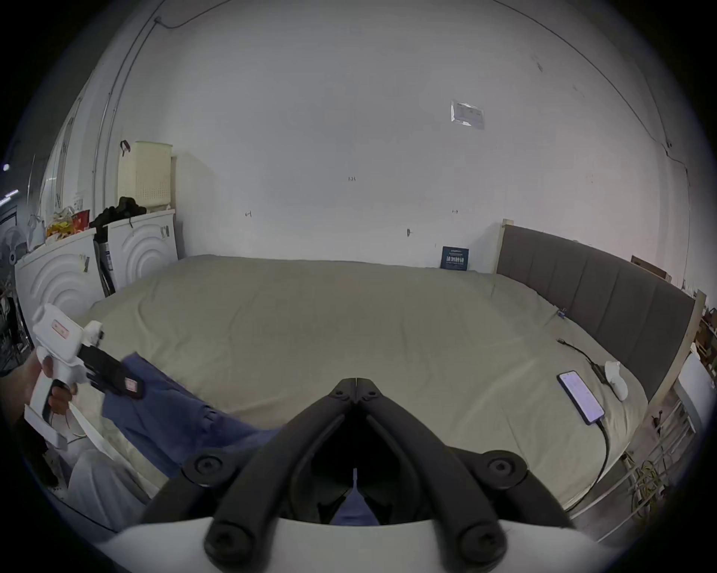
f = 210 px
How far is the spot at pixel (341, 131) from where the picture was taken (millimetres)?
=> 987
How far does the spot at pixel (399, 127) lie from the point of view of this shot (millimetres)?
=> 964
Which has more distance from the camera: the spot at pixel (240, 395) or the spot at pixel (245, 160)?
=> spot at pixel (245, 160)
